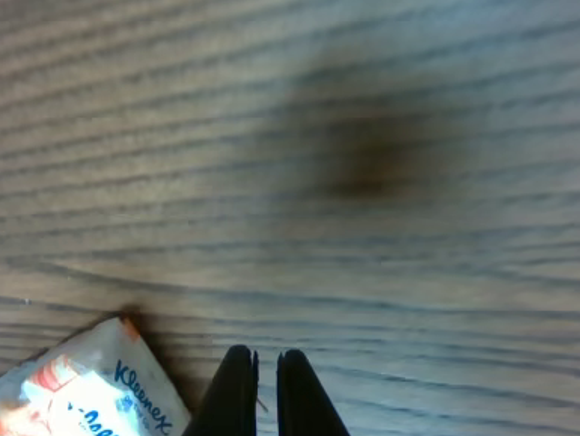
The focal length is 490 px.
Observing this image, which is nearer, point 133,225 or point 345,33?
point 345,33

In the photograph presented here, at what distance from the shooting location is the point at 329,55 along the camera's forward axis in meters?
0.127

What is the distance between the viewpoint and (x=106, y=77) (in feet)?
0.458

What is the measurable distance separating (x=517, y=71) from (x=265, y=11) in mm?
66

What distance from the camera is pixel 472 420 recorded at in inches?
5.60

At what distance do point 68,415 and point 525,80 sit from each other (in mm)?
148

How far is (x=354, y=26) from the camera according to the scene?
0.409 ft

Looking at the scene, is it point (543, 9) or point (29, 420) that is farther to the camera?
point (29, 420)

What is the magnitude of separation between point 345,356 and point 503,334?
44 millimetres

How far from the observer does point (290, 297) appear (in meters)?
0.144

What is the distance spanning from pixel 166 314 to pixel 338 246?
2.30 inches

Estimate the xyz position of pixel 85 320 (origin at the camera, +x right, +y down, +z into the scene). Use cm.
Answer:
(-6.7, 3.3, 15.9)

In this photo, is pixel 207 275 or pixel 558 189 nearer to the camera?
pixel 558 189

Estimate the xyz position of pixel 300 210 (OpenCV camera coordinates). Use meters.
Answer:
(0.003, -0.002, 0.138)

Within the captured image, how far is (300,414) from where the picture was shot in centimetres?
6.7

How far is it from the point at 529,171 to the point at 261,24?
0.079 meters

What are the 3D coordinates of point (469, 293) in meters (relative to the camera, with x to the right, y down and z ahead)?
(0.049, 0.020, 0.134)

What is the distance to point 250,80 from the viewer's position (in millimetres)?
132

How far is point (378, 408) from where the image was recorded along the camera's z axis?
0.481ft

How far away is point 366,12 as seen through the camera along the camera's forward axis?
0.404 feet

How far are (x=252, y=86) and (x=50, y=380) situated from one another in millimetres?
98
